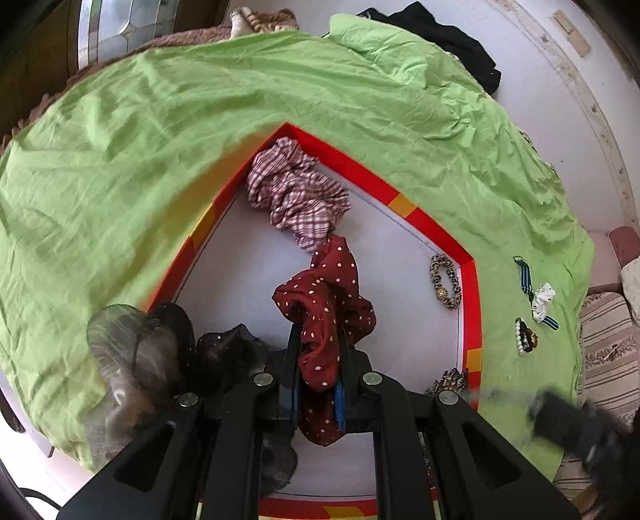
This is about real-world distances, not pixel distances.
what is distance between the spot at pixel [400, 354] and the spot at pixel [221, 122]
Straight line: 25.5 cm.

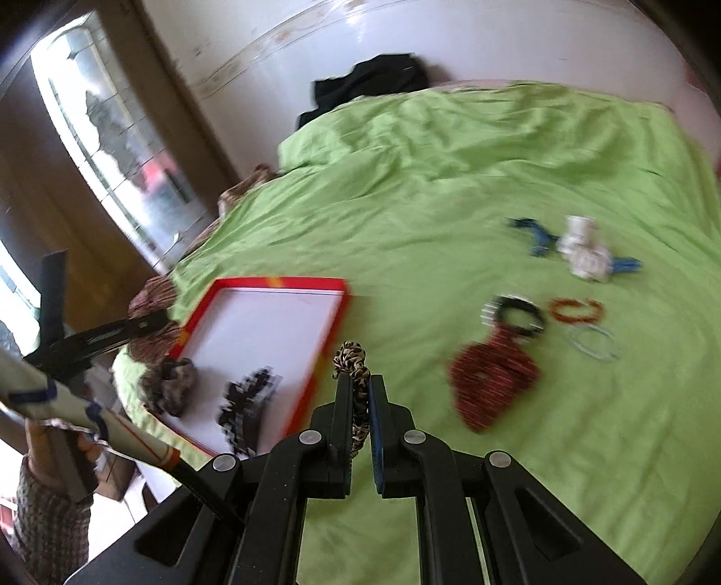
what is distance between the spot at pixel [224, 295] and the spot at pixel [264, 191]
Straight line: 35.5 cm.

